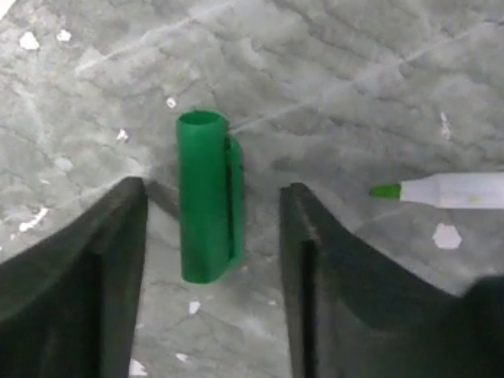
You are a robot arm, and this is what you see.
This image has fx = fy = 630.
### In the real world, how long is the bright green cap at pixel (x=207, y=149) in mm? Return JSON.
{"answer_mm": 42}

